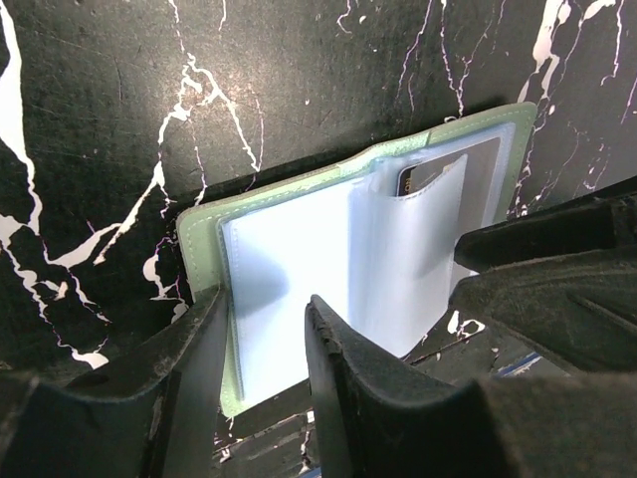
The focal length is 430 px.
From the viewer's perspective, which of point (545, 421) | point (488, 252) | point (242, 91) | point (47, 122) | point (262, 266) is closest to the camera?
point (545, 421)

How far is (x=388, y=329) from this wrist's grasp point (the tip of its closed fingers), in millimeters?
83

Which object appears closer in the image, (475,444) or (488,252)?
(475,444)

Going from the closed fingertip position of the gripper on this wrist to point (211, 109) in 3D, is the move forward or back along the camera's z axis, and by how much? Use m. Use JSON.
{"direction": "back", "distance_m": 0.027}

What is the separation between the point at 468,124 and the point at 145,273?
0.136m

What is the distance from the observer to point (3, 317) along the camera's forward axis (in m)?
0.115

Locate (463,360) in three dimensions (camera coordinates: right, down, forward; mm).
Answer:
(100, 85, 311)

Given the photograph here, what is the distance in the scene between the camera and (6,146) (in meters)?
0.096

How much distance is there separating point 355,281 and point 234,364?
0.061 metres

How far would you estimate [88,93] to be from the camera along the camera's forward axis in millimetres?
101

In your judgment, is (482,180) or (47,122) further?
(482,180)

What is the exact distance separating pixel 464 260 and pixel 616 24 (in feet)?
0.420

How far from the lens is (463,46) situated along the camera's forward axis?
6.41 inches

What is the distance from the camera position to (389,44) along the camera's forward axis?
0.474 ft

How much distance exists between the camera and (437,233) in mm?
194

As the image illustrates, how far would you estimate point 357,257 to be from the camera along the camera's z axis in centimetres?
17.9

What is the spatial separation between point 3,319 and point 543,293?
0.165 meters

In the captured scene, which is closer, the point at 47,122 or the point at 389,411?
the point at 389,411

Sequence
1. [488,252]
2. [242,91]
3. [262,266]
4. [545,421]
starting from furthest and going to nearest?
[488,252] > [262,266] > [242,91] > [545,421]

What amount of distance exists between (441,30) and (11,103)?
0.443ft

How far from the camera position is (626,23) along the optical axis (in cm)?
21.1

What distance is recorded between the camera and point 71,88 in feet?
0.323

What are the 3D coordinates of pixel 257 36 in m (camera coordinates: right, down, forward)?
(-0.017, -0.056, 0.118)

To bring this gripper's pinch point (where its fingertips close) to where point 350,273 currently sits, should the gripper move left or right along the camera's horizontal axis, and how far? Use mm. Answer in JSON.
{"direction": "right", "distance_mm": 32}

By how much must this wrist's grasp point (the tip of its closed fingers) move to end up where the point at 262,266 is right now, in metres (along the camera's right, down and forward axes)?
(-0.001, -0.009, 0.004)

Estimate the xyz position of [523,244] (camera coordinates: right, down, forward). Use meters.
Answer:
(0.080, 0.002, 0.179)
